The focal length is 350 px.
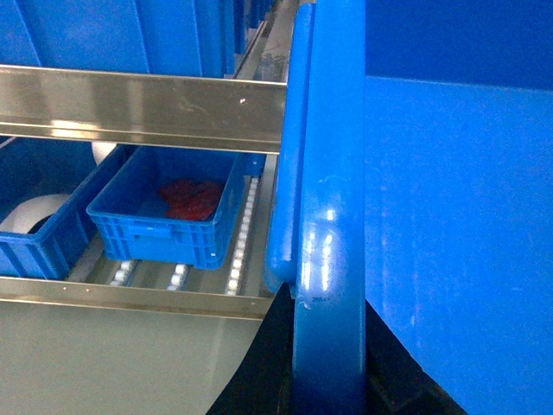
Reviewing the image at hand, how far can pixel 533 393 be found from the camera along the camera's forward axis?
214mm

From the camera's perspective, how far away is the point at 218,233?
0.853 meters

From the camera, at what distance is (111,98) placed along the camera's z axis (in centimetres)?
44.1

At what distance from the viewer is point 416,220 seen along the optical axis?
0.819ft

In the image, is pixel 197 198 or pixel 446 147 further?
pixel 197 198

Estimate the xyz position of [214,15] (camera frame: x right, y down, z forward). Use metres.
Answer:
(-0.077, -0.223, 0.385)

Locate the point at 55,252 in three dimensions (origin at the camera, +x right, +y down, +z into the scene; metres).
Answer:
(-0.533, 0.087, 0.810)

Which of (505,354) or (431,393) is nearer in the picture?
(431,393)

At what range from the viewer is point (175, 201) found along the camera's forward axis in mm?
978

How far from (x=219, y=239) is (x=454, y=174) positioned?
0.670 metres

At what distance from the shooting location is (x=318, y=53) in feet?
0.319

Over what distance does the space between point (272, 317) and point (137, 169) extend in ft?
3.154

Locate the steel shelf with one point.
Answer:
(146, 107)

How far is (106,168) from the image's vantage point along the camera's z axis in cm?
90.9

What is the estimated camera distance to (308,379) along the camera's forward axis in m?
0.069

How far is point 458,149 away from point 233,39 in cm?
32.0

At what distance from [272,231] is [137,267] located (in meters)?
0.896

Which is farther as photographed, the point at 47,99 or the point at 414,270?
the point at 47,99
